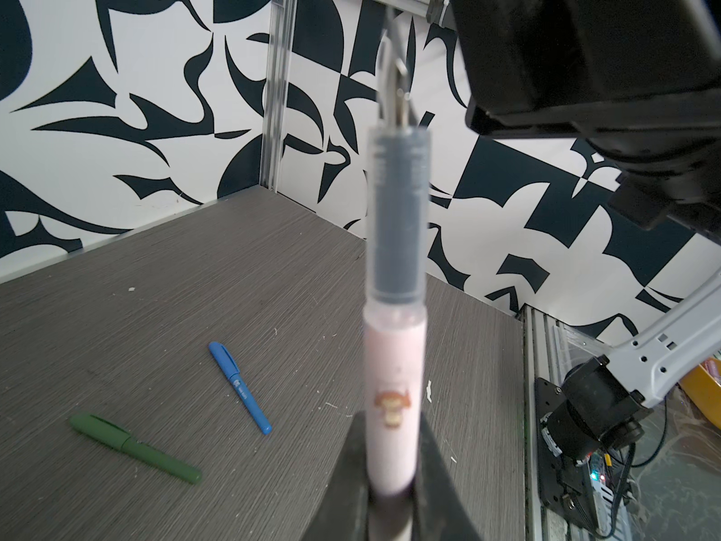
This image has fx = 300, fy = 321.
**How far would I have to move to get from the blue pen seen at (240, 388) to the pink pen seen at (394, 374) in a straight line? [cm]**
38.5

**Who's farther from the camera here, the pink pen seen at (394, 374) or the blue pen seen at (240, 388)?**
blue pen

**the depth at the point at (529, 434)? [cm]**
43.7

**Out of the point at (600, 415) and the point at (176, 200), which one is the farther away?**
point at (176, 200)

